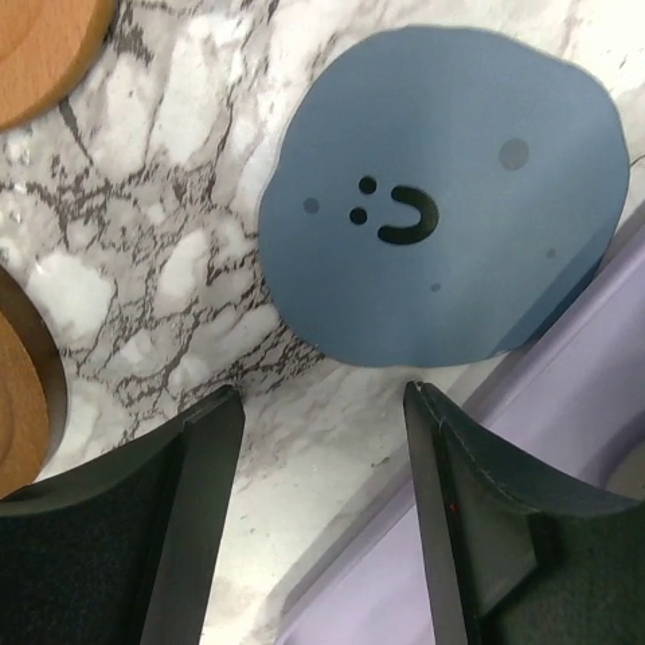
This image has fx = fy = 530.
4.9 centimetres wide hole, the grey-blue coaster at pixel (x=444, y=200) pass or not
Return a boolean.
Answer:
False
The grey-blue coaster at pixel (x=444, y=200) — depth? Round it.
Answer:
13 centimetres.
